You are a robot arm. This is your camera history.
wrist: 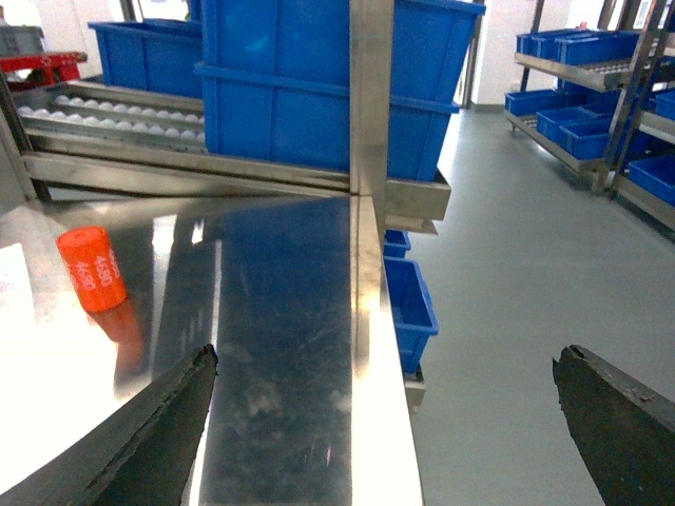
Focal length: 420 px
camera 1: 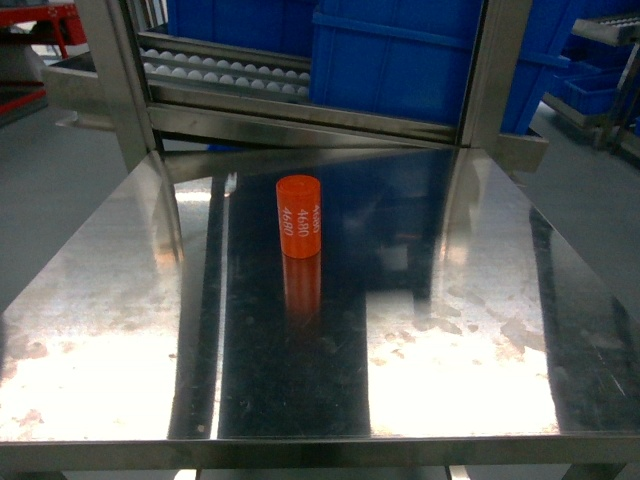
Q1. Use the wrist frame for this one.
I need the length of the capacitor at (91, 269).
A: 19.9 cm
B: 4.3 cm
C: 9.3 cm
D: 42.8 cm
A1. C: 9.3 cm

